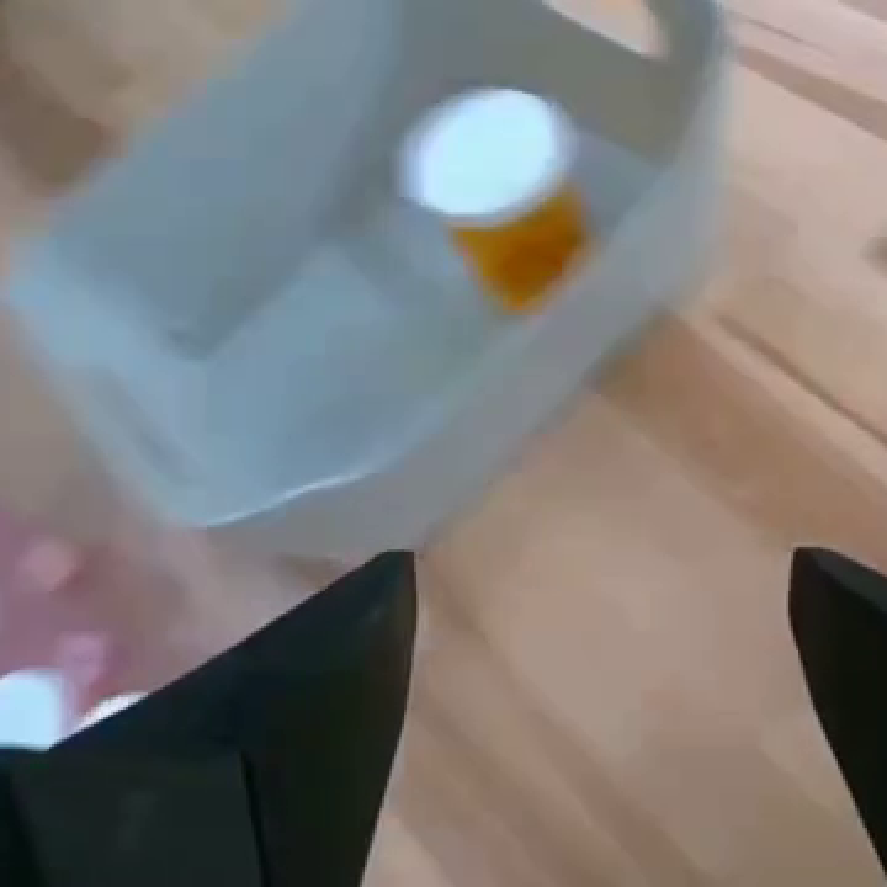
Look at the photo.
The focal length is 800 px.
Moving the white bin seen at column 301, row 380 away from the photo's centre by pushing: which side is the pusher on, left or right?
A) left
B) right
B
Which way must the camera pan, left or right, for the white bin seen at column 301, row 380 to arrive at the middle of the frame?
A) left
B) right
A
